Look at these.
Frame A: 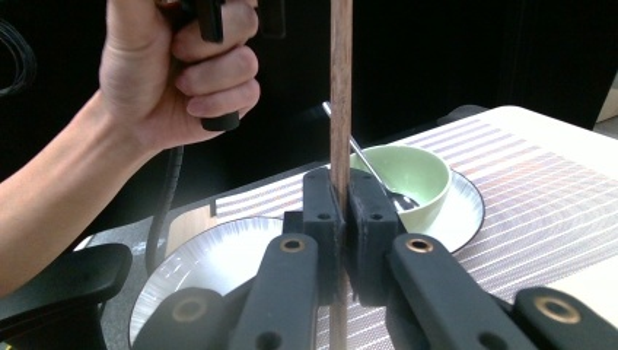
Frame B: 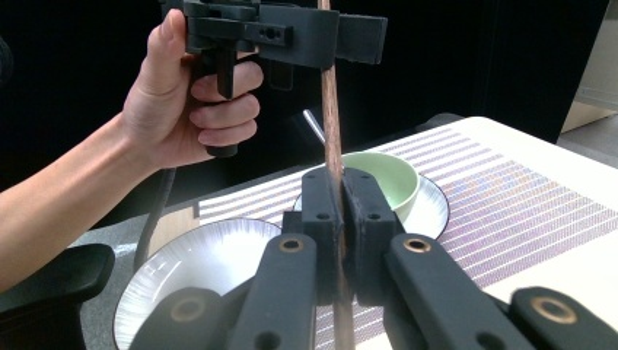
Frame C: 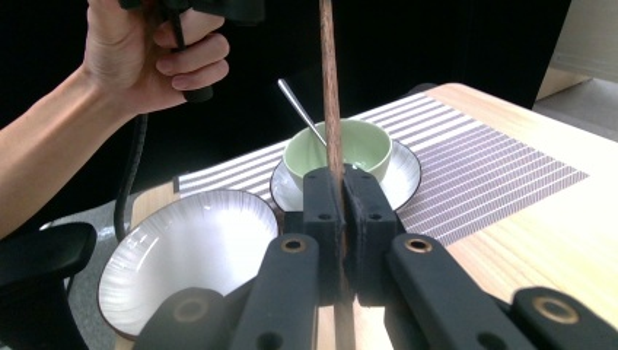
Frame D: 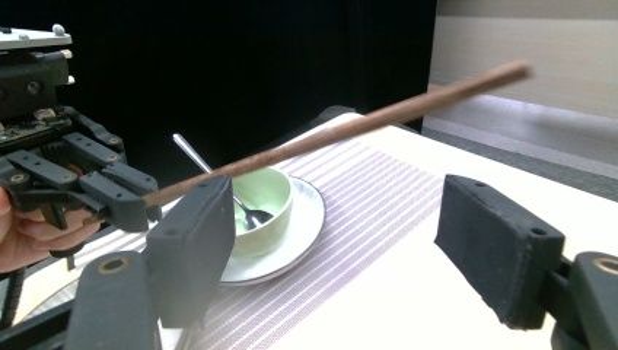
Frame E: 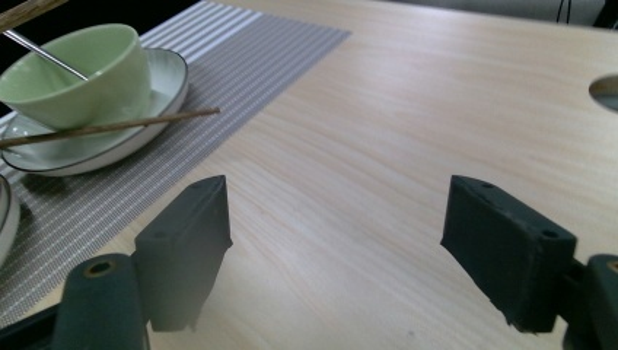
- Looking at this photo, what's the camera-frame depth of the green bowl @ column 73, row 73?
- Approximately 311 mm.
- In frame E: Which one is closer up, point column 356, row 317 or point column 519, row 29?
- Point column 356, row 317.
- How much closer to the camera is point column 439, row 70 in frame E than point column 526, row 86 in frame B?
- 996 mm.
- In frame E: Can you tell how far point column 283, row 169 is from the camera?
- Approximately 245 mm.
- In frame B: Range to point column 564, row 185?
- Approximately 390 mm.
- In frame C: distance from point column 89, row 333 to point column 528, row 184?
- Approximately 1344 mm.
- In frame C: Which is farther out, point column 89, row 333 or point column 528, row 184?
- Point column 89, row 333.
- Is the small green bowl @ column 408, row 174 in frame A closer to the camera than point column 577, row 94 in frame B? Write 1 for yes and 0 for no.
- 1
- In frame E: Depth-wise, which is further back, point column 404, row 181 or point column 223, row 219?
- Point column 404, row 181.
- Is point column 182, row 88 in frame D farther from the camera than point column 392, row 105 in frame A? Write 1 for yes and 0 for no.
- 0
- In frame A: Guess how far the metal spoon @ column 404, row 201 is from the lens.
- Approximately 341 mm.
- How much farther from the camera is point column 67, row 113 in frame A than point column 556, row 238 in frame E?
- 974 mm.
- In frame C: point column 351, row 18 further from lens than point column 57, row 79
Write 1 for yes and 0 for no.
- 1
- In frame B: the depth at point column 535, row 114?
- Approximately 1286 mm.
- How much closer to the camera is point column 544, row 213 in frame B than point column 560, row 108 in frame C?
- 1247 mm.
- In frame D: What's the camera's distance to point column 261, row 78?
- Approximately 1469 mm.
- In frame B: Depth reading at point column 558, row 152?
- Approximately 449 mm.
